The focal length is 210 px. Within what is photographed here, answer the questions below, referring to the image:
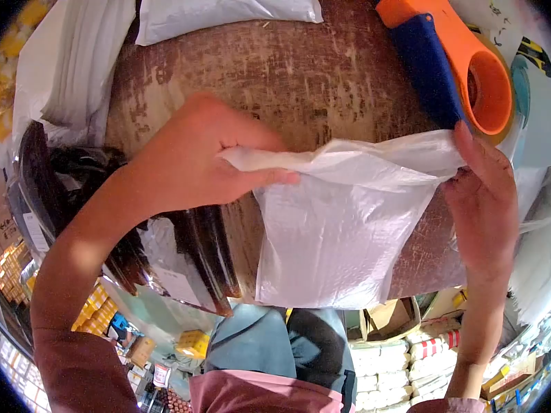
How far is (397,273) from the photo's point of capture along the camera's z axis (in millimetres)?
248

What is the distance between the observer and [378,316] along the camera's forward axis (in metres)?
1.155

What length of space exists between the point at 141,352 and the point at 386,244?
3.218 meters

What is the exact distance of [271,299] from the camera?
0.264 metres

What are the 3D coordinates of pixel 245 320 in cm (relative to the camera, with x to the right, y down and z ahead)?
(-7.2, 27.4, 45.6)

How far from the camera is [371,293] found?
21.2 cm

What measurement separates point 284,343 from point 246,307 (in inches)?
5.25

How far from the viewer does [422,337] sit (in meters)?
1.130

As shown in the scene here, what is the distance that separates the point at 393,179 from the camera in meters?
0.163

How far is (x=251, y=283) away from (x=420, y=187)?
0.241m

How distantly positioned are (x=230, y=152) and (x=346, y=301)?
0.205 meters

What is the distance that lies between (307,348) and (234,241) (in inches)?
14.86

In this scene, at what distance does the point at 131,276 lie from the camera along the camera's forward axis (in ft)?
0.788

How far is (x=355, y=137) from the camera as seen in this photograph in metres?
0.181

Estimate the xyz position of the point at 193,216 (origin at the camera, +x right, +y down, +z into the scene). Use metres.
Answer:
(-0.072, 0.009, 0.176)

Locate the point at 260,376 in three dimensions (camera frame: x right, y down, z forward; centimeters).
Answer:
(-3.1, 34.4, 32.5)

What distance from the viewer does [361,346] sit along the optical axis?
1256 millimetres
